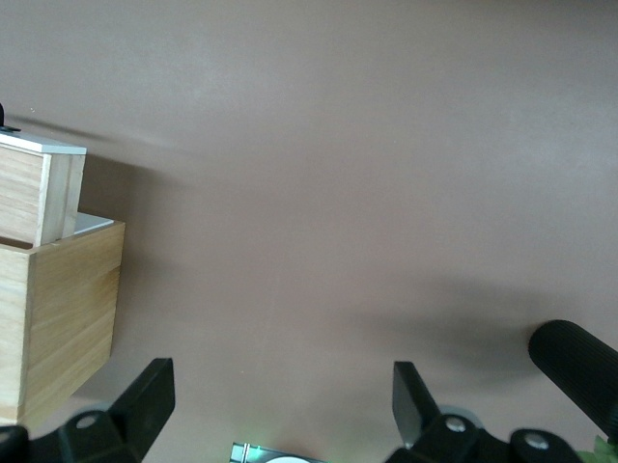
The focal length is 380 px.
How far forward of the tool tip is the drawer at 39,188, along the tool axis? Answer: 27.4 centimetres from the fingertips.
Gripper needs to face the drawer at 39,188. What's the shift across and up/down? Answer: That's 29.9 centimetres to the left and 8.0 centimetres up.
